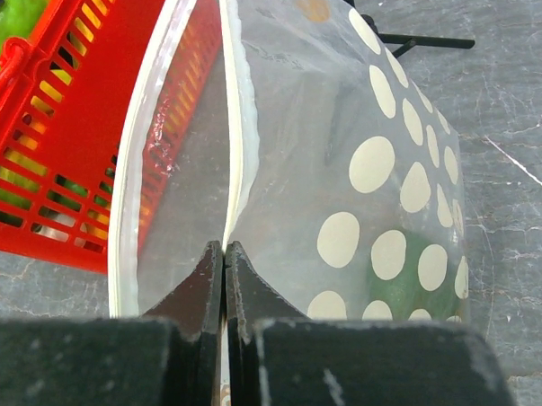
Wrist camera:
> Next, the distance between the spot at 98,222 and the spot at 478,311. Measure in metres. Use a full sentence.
Measured in 3D, the distance from the spot at 98,222 to the spot at 478,311 is 0.336 meters.
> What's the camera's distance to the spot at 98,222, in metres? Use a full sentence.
The camera is separated from the spot at 98,222 by 0.361 meters.
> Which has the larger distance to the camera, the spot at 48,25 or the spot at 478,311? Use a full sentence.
Between the spot at 48,25 and the spot at 478,311, the one lying at greater depth is the spot at 478,311.
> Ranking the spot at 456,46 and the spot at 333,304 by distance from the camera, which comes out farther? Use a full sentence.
In terms of distance to the camera, between the spot at 456,46 and the spot at 333,304 the larger belongs to the spot at 456,46.
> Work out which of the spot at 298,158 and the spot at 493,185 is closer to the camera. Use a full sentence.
In this photo, of the spot at 298,158 and the spot at 493,185, the one closer to the camera is the spot at 298,158.
